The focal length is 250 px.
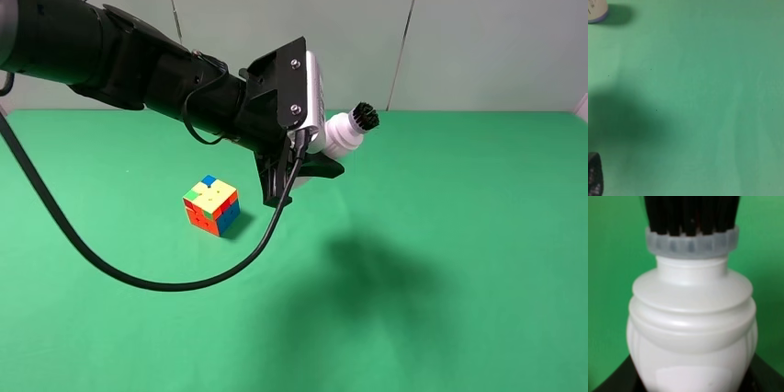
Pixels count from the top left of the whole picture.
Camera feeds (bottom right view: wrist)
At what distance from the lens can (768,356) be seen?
173 mm

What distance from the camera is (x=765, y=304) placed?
18.7cm

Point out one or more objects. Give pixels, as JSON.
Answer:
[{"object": "bottle", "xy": [691, 331]}]

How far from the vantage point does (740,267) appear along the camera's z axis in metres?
0.205

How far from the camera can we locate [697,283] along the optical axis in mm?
72

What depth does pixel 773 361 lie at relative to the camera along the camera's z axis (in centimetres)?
17.1

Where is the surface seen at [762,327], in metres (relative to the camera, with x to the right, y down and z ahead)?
(0.055, 0.024, 0.181)

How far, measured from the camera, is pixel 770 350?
0.174 meters

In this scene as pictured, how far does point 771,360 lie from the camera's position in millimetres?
171

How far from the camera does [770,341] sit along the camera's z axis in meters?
0.176
